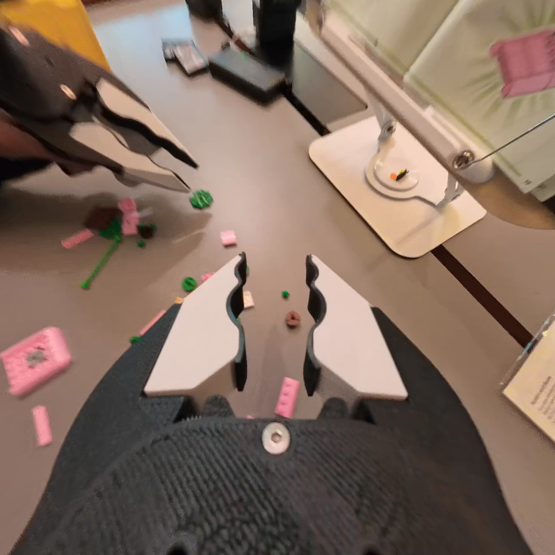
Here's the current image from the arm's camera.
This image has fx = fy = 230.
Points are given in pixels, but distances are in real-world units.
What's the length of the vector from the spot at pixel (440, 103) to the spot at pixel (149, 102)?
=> 0.422 m.
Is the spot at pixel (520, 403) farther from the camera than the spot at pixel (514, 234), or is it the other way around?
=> The spot at pixel (514, 234).
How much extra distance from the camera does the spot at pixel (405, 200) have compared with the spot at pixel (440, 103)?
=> 0.151 m.
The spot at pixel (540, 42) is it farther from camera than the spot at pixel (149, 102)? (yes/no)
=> No.
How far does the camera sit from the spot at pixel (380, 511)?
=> 0.040 m.
